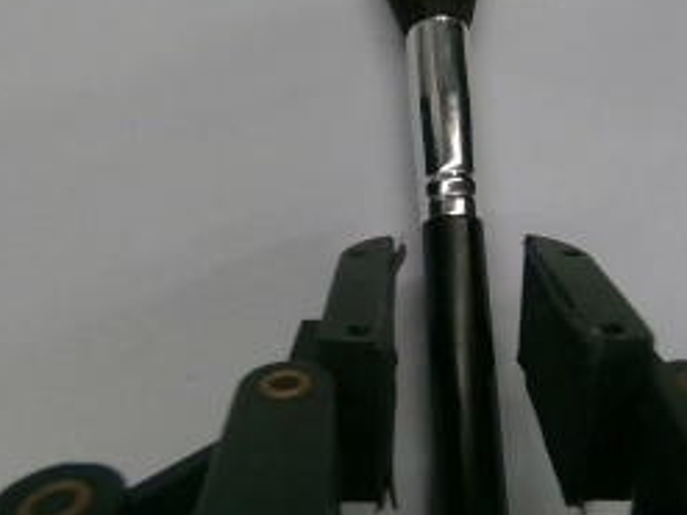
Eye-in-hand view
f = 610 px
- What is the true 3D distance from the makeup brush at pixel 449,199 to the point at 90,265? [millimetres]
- 72 millimetres.
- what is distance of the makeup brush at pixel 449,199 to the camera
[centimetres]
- 10.0 centimetres.
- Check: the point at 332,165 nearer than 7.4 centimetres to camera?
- No.
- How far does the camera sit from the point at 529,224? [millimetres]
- 122 millimetres.
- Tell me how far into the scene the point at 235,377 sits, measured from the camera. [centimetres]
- 11.4 centimetres.
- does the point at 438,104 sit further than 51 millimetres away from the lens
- Yes.
